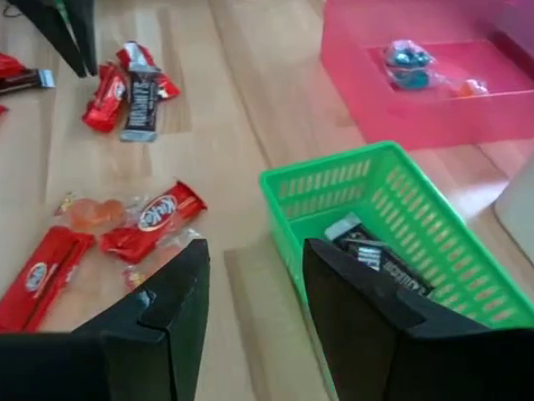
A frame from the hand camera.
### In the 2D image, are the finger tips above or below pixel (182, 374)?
above

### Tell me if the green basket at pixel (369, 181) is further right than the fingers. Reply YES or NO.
YES

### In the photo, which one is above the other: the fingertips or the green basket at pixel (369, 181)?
the green basket at pixel (369, 181)

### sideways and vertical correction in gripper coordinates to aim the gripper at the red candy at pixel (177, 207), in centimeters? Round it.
left 5, down 5

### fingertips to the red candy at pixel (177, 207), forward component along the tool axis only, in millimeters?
163

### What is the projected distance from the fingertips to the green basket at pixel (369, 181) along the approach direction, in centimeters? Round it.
18

